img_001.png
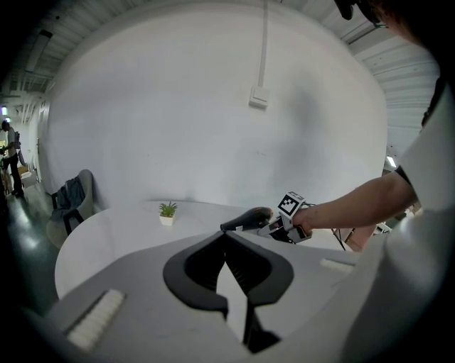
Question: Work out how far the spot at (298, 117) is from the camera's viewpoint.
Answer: 0.467 m

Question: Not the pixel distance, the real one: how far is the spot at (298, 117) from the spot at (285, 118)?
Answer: 0.084 m

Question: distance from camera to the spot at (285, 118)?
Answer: 0.469 m

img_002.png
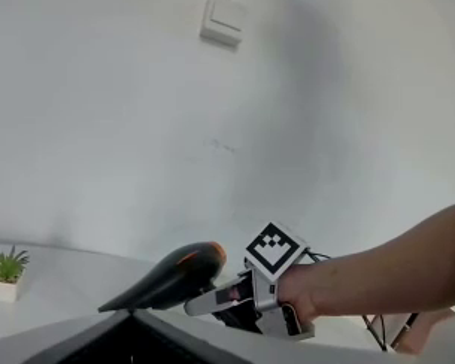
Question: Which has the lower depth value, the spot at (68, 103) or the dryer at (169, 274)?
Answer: the dryer at (169, 274)

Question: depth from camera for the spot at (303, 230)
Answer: 0.674 m

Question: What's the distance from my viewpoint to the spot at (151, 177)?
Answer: 0.474 m

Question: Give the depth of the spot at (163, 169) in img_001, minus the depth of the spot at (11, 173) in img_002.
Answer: 0.180 m

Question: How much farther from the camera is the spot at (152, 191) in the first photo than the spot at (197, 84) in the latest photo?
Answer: 0.074 m

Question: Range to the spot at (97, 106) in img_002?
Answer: 0.402 m

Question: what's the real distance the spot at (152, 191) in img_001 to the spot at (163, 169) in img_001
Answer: 0.156 m

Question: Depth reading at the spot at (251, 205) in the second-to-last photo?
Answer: 0.599 m

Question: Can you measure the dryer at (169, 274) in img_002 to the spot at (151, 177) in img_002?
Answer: 0.236 m

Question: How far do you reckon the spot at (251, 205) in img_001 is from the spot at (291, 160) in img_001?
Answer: 0.341 m

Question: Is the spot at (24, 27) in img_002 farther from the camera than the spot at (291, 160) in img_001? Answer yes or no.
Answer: no

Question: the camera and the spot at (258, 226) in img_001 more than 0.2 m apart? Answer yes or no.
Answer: yes

